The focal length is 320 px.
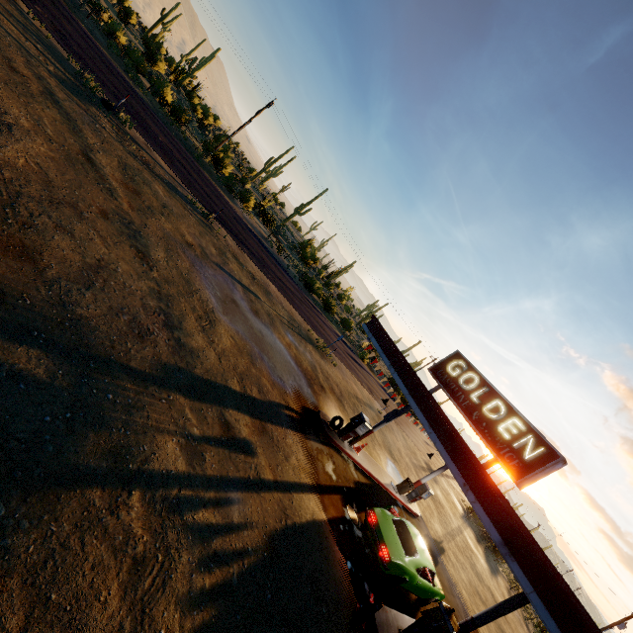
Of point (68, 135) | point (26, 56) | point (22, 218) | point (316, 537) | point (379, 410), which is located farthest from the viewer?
point (379, 410)

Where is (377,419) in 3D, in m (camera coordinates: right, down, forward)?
(4.91, 8.34, 25.53)

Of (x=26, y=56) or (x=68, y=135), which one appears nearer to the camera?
(x=68, y=135)

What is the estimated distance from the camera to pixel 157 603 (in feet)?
14.6

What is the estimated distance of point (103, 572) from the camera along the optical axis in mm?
4152

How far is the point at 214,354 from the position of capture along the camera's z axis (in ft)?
32.4

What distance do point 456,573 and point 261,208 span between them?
4284 centimetres

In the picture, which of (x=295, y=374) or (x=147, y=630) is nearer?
(x=147, y=630)

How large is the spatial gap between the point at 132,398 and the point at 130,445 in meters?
1.01

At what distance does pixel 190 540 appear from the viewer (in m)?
5.41

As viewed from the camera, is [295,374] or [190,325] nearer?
[190,325]

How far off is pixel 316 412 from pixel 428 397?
598 cm

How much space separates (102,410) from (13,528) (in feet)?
6.54

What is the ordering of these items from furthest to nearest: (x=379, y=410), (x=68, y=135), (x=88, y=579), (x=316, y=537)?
(x=379, y=410) > (x=68, y=135) > (x=316, y=537) > (x=88, y=579)

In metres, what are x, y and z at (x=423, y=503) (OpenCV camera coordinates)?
(7.73, 13.50, 22.80)

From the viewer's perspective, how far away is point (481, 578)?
23.9 meters

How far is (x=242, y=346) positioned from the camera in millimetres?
12125

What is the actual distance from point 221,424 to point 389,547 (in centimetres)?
702

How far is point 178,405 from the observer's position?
7.20 m

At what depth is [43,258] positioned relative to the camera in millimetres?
6469

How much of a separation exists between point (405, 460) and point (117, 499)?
2488 centimetres

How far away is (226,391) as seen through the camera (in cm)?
916

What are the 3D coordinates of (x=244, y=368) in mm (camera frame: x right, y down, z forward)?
(-2529, 1832, 11164)
